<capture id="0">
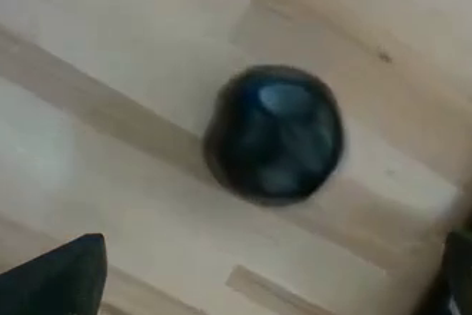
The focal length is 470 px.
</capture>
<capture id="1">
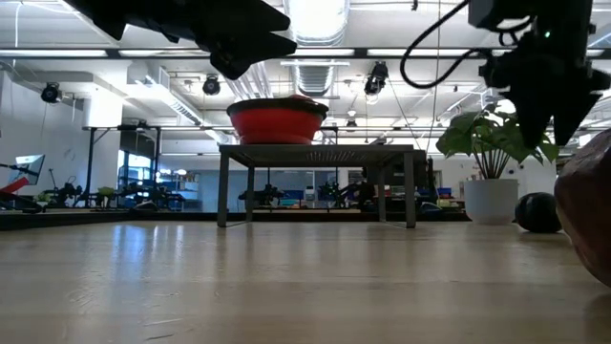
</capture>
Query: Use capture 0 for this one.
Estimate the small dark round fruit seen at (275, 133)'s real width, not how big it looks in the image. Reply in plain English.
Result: That'd be about 2.1 inches.
